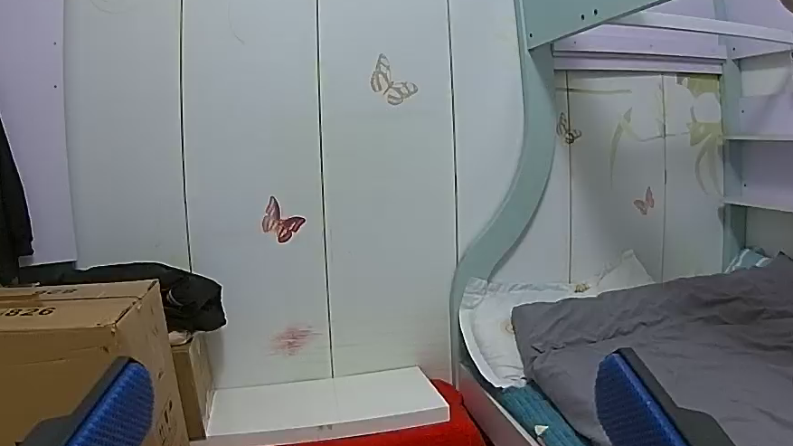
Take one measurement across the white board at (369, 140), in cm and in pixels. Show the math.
Physical size ≈ 37.5 cm
Edge pixels: (323, 142), (451, 137)
Apparent size = √((451 − 323)² + (142 − 137)²) = 128 px
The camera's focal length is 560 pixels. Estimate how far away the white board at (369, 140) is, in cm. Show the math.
Distance from the camera = focal length × physical size ÷ apparent size = 560 × 37.5 ÷ 128 = 164.1 cm
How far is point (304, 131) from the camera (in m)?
1.560
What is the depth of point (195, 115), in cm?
149.9
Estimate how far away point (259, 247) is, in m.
1.561
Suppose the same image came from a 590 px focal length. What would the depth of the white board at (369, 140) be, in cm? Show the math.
Distance from the camera = focal length × physical size ÷ apparent size = 590 × 37.5 ÷ 128 = 172.9 cm
